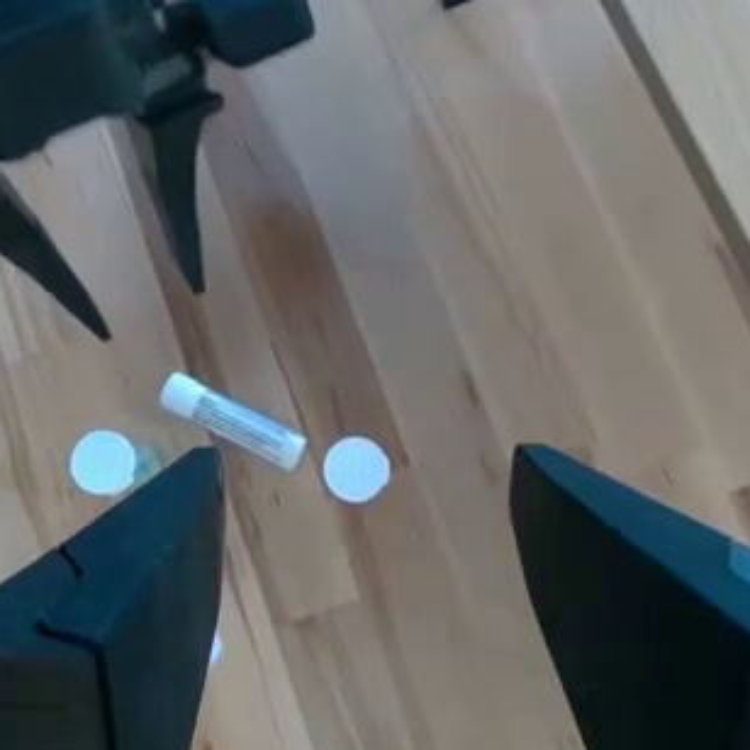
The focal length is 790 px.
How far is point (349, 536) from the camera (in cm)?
37.9
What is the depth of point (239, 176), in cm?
41.3
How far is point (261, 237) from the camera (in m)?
0.41
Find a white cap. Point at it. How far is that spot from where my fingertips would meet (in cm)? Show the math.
Where the fingertips would meet: at (383, 478), depth ≈ 10.9 cm
White cap: at (356, 471), depth ≈ 38.3 cm
Ahead = object depth - fingertip depth = 38.3 - 10.9 = 27.4 cm
Right of the fingertips ≈ 1.4 cm
Down from the fingertips ≈ 4.3 cm
Total distance = √(ahead² + right² + down²) = √(27.4² + 1.4² + 4.3²) = 27.8 cm
